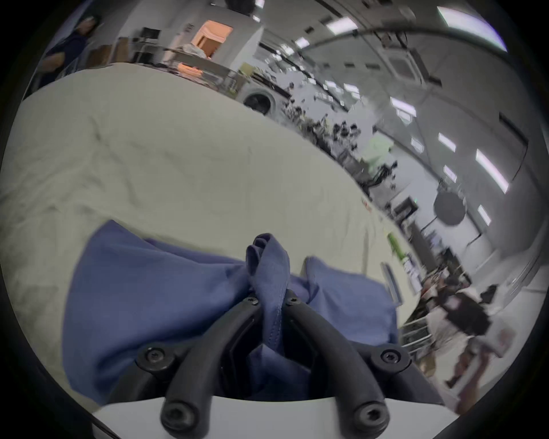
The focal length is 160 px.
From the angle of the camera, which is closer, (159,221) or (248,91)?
(159,221)

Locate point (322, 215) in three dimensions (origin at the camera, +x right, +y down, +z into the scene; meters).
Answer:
(0.103, -0.010, 0.344)

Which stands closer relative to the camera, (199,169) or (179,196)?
(179,196)

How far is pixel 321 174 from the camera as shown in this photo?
0.550m

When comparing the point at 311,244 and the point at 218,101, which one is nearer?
the point at 311,244

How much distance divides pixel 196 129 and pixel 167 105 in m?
0.133

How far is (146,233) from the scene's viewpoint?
117 mm

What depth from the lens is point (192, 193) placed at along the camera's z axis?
0.178 m

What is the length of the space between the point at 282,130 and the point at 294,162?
0.341 metres

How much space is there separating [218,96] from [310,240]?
71.8 centimetres

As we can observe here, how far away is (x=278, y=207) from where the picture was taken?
26.6cm

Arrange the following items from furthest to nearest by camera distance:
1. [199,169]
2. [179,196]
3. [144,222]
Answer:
[199,169] > [179,196] > [144,222]

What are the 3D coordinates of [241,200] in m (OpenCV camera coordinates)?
(-0.047, -0.027, 0.223)

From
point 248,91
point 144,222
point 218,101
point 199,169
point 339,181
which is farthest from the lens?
point 248,91

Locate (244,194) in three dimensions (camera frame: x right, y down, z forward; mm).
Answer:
(-45, -38, 236)

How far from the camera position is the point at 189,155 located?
0.213m

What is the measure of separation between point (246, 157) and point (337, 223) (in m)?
0.253

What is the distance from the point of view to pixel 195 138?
0.250 metres

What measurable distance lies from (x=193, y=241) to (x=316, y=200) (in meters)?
0.304

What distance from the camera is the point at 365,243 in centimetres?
40.8

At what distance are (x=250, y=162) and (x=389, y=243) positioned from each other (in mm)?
668

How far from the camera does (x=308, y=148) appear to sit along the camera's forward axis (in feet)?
2.422

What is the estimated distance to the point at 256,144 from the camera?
0.390m
